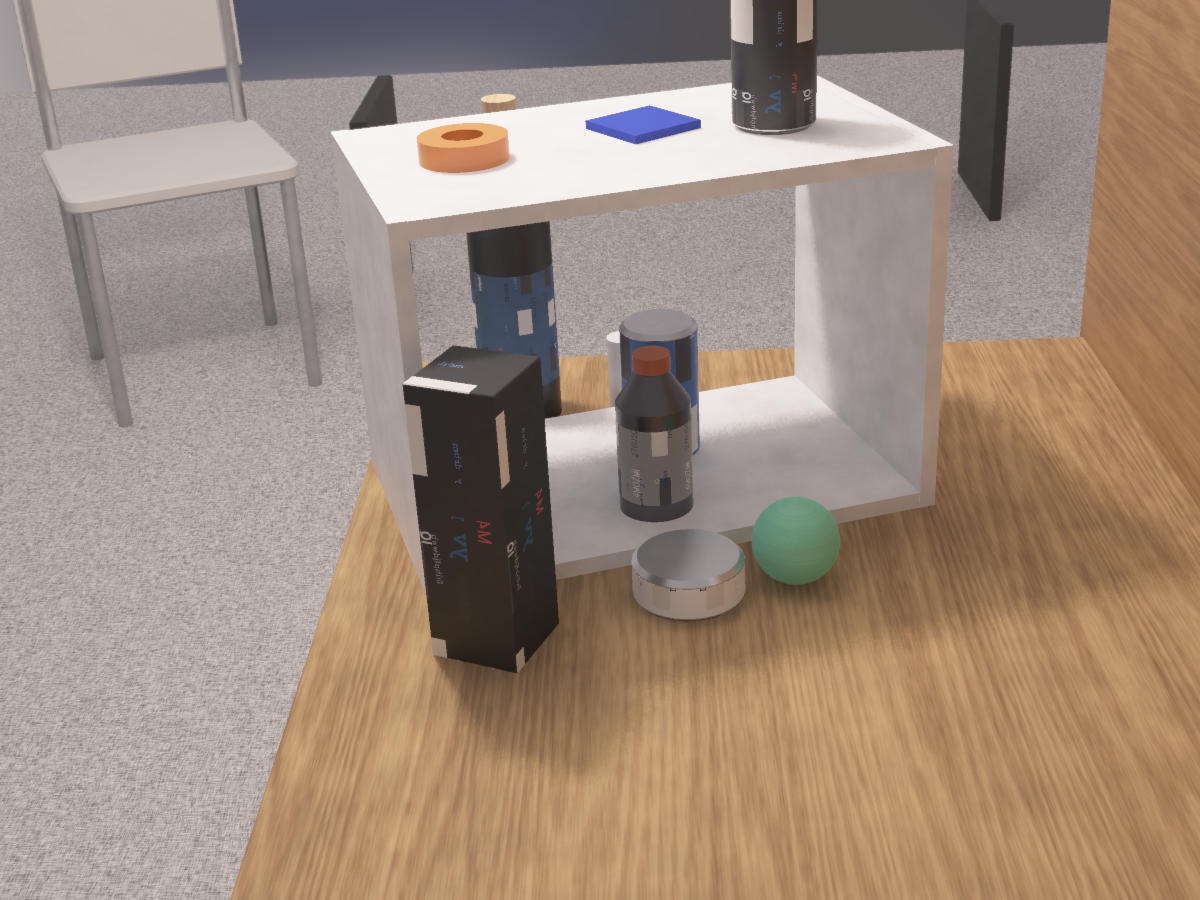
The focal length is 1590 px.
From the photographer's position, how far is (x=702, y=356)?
5.287 feet

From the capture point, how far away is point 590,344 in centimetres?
334.9

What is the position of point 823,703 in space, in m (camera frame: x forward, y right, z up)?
(1.071, 0.151, -0.171)

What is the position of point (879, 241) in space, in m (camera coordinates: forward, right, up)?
(1.293, 0.228, 0.170)

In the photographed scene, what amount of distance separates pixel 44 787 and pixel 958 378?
4.312 ft

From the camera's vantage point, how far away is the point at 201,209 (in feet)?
14.237

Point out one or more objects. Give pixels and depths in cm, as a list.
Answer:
- ball (795, 540): 116.9 cm
- bottle (654, 440): 124.6 cm

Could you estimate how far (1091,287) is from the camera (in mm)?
1573

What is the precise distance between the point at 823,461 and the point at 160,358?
2337 mm

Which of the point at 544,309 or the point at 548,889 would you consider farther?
the point at 544,309

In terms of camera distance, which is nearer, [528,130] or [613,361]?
[528,130]

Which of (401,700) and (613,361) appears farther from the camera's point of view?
(613,361)

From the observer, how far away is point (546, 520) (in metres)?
1.127

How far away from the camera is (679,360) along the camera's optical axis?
52.09 inches

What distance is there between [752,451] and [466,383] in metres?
0.407

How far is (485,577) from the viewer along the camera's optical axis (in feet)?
3.586

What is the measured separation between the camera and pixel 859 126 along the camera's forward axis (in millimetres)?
1236

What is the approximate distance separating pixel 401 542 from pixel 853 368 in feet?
1.381
